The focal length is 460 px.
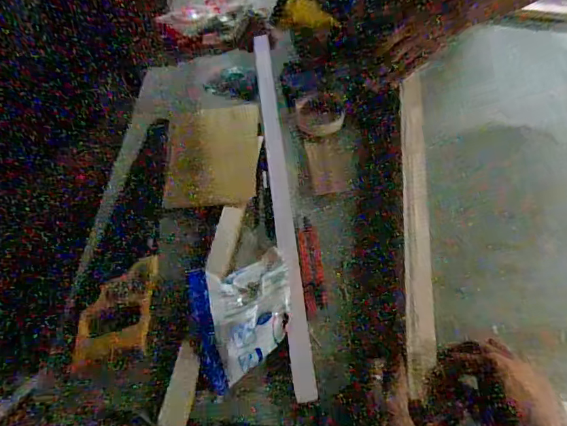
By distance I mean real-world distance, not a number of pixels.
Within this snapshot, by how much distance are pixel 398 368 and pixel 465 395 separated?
7.4 cm

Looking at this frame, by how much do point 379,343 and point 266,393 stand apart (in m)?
0.148

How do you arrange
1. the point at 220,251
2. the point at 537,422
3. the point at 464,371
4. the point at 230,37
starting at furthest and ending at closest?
1. the point at 230,37
2. the point at 220,251
3. the point at 464,371
4. the point at 537,422

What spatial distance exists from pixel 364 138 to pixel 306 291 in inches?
10.47

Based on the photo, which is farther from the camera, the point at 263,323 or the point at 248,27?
the point at 248,27

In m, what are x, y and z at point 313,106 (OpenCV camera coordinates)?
(0.050, -0.179, 0.766)

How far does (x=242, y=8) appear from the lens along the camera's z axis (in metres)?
0.886

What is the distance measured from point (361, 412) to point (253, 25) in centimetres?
69.4

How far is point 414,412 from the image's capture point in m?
0.497

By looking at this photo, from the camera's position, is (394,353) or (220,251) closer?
(394,353)

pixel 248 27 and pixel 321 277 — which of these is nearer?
pixel 321 277

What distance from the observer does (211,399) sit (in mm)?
544

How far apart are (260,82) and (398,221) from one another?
0.362m

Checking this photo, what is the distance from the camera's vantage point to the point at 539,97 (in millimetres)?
881

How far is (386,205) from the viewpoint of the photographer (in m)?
0.648

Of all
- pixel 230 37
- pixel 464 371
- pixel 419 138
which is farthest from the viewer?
pixel 230 37

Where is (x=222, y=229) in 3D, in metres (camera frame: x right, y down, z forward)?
(-0.086, 0.024, 0.646)

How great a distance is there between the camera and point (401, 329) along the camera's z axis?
555 mm

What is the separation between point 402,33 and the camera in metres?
0.755

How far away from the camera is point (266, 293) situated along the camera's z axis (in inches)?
22.89

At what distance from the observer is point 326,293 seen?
60.1cm

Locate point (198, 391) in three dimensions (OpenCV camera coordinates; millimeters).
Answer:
(-102, 214, 548)

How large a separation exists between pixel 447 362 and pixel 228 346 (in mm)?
256
